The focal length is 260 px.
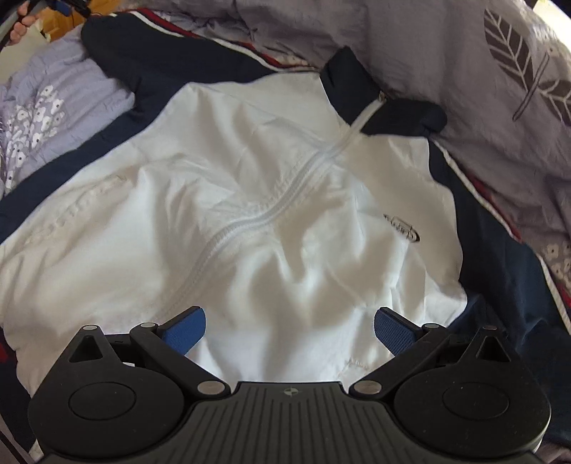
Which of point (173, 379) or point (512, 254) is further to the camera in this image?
point (512, 254)

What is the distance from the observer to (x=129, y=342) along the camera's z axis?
0.251 feet

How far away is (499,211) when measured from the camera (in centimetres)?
30.8

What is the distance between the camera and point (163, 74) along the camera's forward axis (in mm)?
337

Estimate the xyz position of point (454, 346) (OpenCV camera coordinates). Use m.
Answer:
(0.056, 0.035, 0.074)

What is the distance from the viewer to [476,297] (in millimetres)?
246

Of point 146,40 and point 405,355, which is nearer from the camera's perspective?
point 405,355

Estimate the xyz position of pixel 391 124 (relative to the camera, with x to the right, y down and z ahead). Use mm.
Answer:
(154, -178, 353)

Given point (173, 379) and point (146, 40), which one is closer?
point (173, 379)

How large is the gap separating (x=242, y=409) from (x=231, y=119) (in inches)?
12.92

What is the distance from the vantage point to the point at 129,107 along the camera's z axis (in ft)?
1.007

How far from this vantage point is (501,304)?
0.227 meters

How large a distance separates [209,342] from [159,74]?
409 mm

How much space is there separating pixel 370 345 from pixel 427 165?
0.823ft

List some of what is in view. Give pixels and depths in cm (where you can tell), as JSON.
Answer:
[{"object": "grey duvet", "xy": [500, 106], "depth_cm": 23.1}, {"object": "zipper", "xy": [271, 210]}]

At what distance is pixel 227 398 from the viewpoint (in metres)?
0.053

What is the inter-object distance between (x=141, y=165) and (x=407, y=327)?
1.016 ft

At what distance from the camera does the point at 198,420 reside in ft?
0.145
